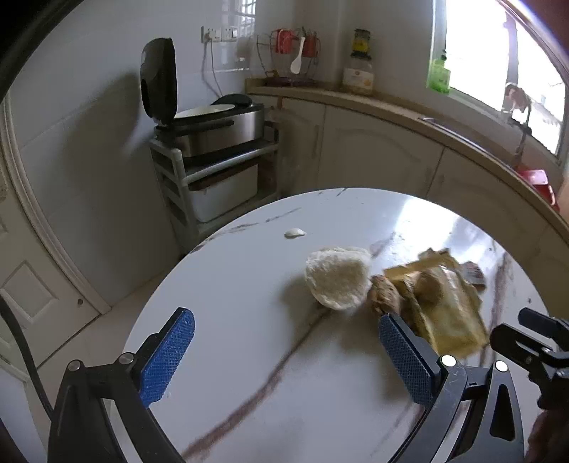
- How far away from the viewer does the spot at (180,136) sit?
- 24.1 inches
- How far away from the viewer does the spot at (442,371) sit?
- 2.4 inches
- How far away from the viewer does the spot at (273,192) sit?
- 40.6 inches
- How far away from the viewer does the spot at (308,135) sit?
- 33.4 inches
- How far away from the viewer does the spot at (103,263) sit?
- 32.1 inches
